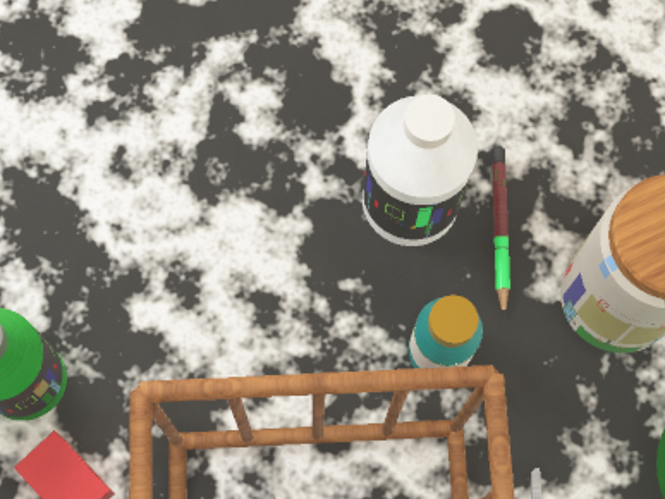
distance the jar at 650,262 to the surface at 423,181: 146mm
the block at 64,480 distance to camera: 774mm
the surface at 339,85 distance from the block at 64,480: 335mm
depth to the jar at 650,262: 690mm
